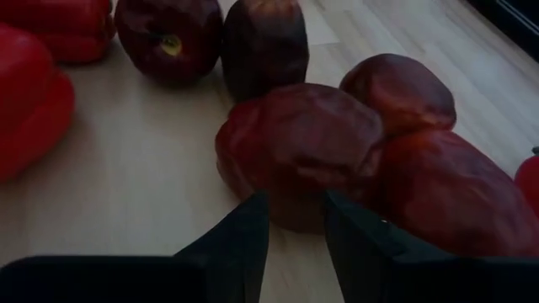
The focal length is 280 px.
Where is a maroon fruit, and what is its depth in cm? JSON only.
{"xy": [264, 55], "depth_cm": 16.0}
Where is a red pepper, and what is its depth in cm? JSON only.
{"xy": [72, 24], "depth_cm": 16.9}
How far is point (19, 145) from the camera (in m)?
0.13
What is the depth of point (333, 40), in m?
0.27
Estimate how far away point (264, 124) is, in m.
0.13
